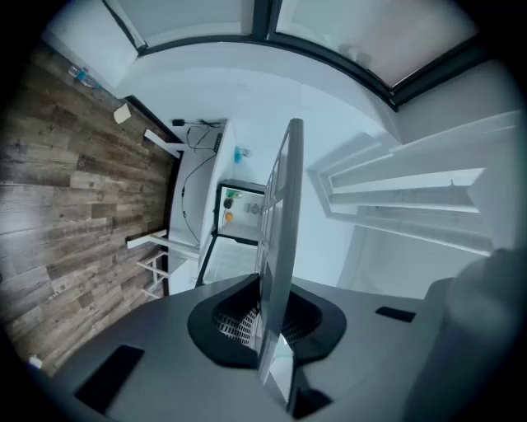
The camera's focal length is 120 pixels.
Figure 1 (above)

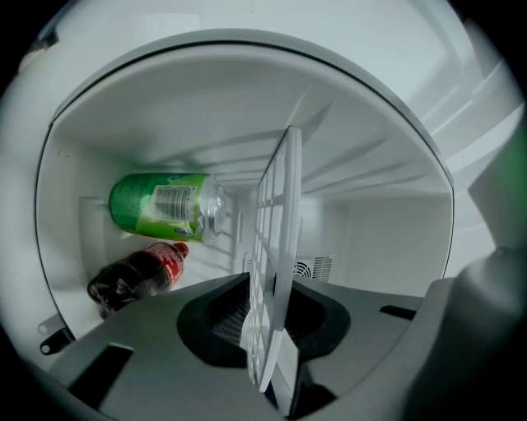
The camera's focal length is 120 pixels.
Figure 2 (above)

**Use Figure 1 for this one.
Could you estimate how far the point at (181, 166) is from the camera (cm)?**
122.6

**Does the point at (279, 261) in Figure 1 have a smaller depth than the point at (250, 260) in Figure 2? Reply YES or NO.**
YES.

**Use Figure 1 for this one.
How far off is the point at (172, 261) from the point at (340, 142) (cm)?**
207.4

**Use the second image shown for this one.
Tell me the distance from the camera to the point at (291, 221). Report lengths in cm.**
6.5

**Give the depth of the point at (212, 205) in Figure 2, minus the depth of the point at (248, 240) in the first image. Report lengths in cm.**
-83.2

